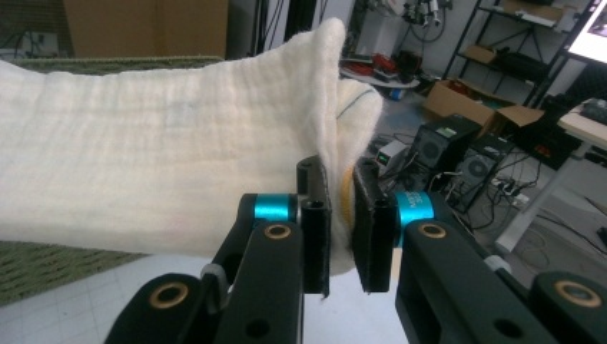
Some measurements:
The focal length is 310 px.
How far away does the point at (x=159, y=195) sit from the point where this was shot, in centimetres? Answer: Close to 15.0 centimetres.
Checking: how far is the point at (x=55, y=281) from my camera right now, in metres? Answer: The depth is 0.279 metres.
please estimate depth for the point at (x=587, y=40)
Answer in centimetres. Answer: Somewhere near 118.1 centimetres.
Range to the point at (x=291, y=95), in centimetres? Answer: 15.9 centimetres.
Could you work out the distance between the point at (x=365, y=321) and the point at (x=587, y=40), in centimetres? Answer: Looks like 149.3 centimetres.
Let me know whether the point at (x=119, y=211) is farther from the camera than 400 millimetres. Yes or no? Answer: no
